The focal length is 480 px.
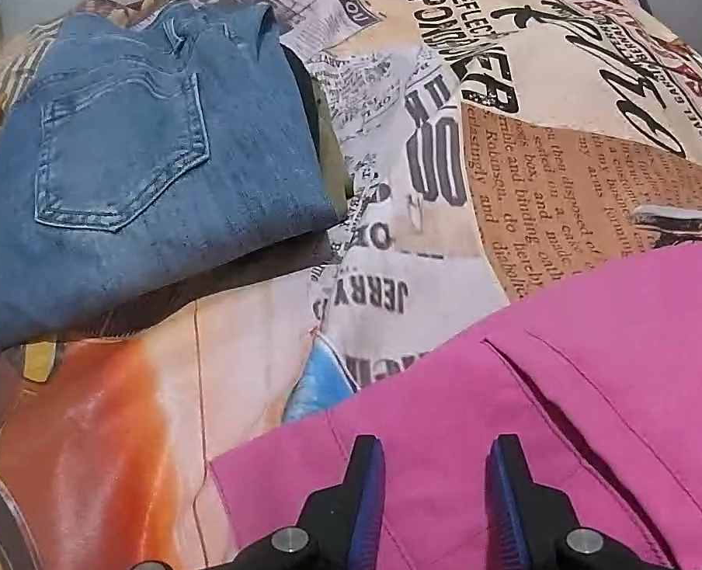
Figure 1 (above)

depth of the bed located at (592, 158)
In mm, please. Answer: That's 260 millimetres.
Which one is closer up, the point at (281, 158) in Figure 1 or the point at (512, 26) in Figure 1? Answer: Going with the point at (281, 158) in Figure 1.
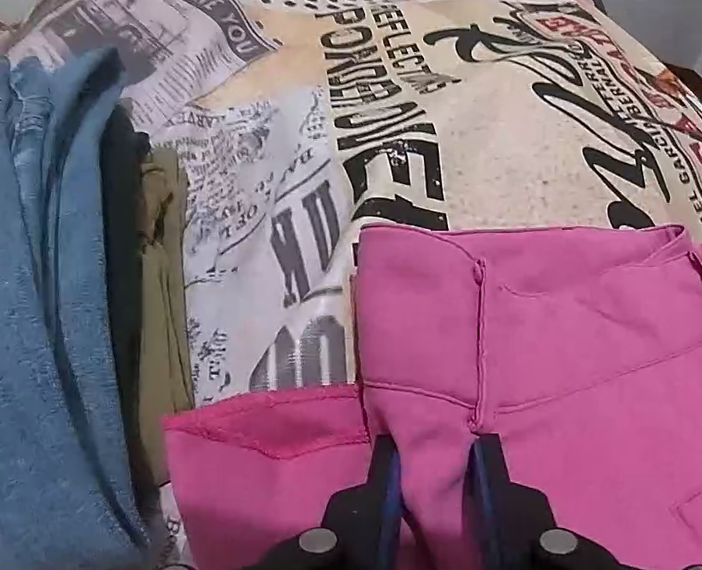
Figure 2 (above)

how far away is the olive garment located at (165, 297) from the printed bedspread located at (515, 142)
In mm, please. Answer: About 169 millimetres apart.
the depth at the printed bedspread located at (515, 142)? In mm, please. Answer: Estimated at 202 millimetres.
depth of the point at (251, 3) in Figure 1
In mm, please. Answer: 461 millimetres from the camera.
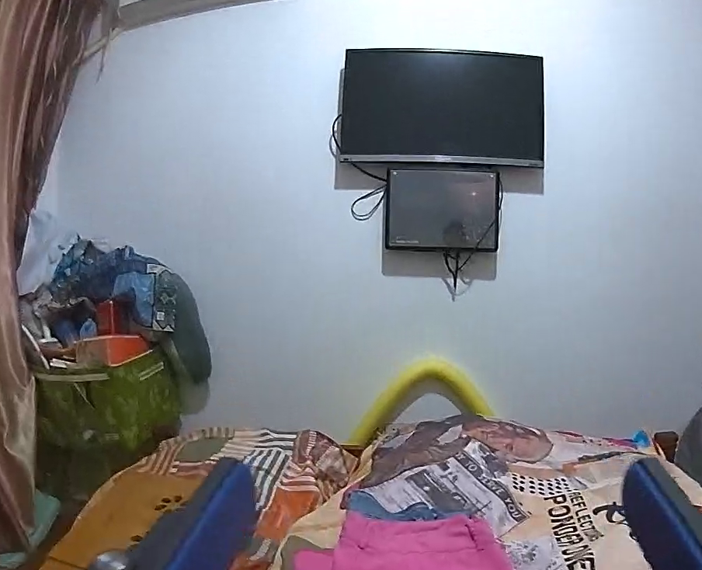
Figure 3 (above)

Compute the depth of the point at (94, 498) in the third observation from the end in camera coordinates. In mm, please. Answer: About 155 millimetres.
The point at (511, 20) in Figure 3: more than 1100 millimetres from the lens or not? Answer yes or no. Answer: yes
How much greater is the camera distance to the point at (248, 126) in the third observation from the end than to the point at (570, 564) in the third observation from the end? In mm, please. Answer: The point at (248, 126) in the third observation from the end is 176 millimetres farther back.
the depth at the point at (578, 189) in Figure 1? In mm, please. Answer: It's about 246 millimetres away.
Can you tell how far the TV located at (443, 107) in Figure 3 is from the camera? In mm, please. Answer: The TV located at (443, 107) in Figure 3 sits about 1594 millimetres away.
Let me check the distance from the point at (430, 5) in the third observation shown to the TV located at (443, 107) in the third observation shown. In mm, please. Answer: Around 471 millimetres, point to point.
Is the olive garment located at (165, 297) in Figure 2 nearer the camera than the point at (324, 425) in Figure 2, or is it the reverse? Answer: Should be the point at (324, 425) in Figure 2.
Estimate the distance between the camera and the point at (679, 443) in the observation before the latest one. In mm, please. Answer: That's 123 millimetres.
